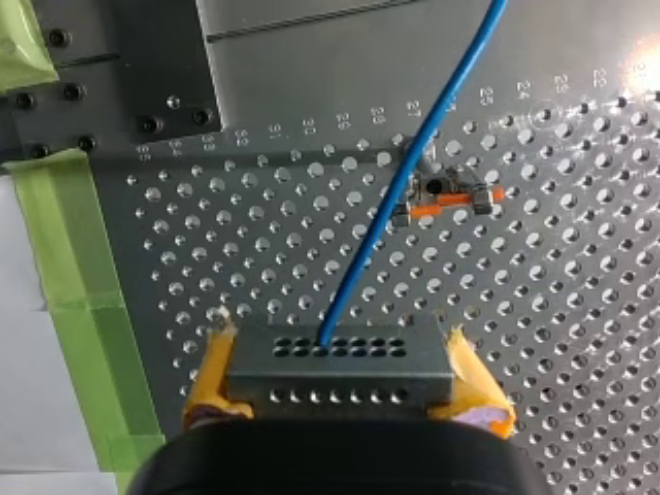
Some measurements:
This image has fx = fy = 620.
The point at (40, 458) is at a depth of 0.43 m.
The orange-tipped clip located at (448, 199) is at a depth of 0.20 m.
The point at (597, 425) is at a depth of 0.39 m.
